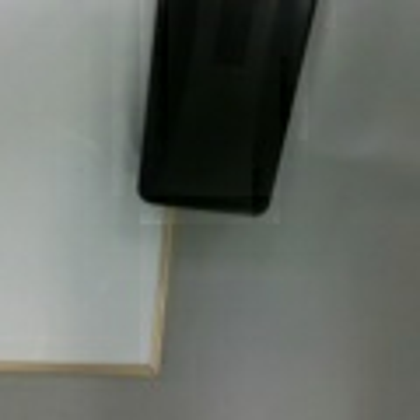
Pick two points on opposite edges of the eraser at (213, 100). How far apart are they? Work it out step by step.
Real span ≈ 4.7 cm
Edge pixels: (148, 93), (287, 108)
Apparent span = sqrt((287 - 148)^2 + (108 - 93)^2) = 140 px
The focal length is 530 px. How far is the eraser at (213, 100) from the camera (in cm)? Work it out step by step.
Depth = focal length * real span / apparent span = 530 * 4.7 / 140 = 17.8 cm
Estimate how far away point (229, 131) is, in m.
0.18
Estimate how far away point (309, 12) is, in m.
0.17
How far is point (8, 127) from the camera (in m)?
0.21
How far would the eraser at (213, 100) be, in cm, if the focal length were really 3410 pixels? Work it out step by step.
Depth = focal length * real span / apparent span = 3410 * 4.7 / 140 = 114.5 cm
